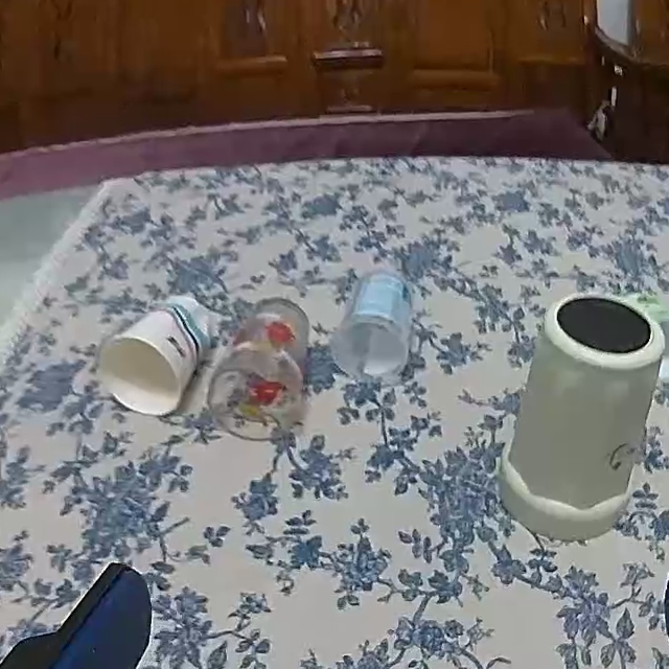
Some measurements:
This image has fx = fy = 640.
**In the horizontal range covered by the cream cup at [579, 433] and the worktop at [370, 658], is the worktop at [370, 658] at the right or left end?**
Left.

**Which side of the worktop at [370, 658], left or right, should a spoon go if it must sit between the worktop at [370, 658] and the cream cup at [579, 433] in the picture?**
Right.

